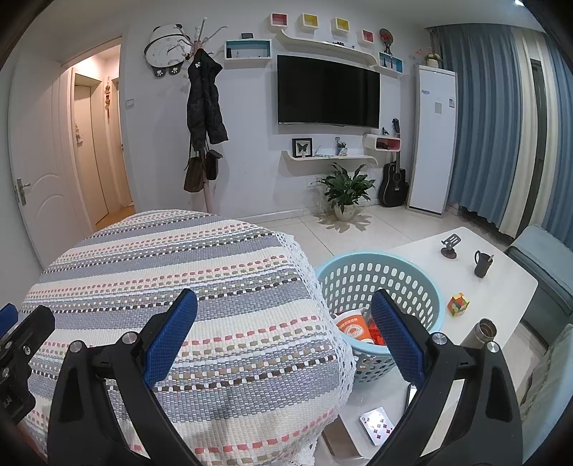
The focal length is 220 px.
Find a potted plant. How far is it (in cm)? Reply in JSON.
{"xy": [346, 190], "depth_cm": 187.0}
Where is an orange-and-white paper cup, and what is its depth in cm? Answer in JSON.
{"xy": [353, 328], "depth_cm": 42.5}
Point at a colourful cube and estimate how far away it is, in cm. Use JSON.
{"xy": [458, 305], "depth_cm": 55.1}
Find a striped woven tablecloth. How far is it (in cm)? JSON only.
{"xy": [179, 269], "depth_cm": 31.5}
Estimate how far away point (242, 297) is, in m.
0.276
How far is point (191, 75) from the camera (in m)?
1.037
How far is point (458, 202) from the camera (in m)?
2.142
